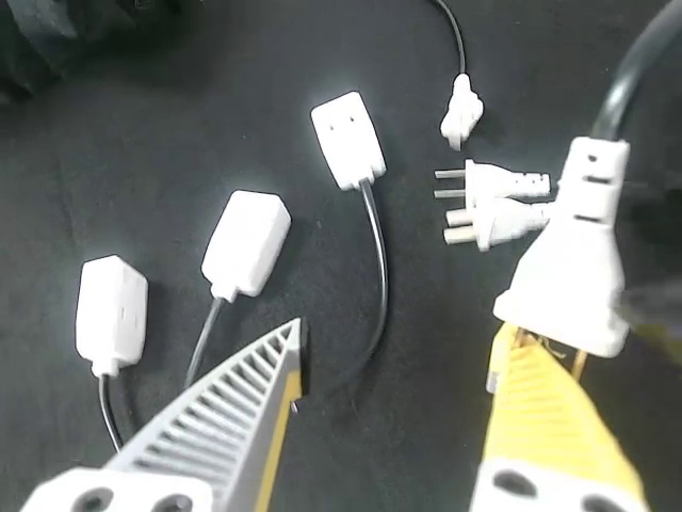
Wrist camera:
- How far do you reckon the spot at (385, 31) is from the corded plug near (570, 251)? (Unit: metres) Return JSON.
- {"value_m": 0.296}
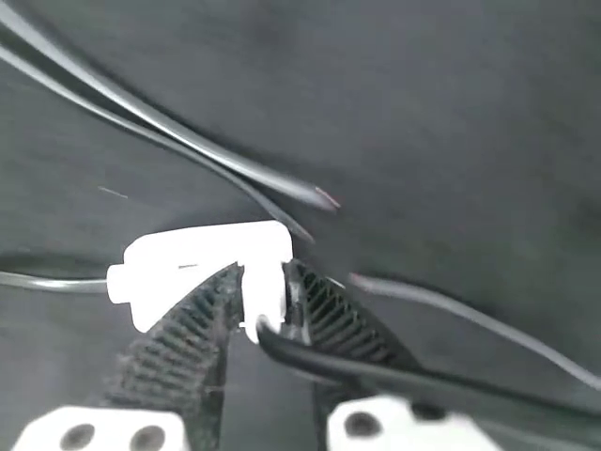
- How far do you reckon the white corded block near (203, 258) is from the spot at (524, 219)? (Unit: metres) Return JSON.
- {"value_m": 0.108}
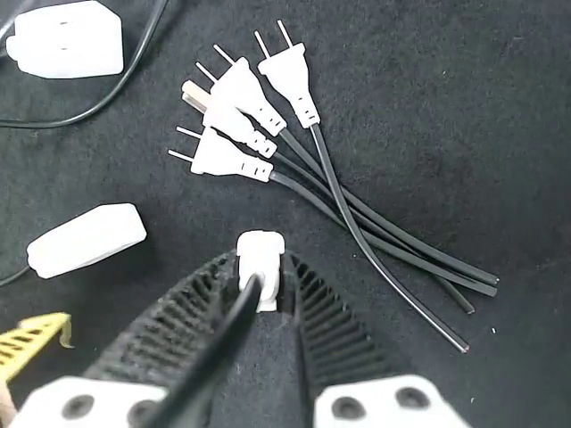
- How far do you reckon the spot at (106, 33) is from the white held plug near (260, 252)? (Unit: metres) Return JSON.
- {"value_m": 0.144}
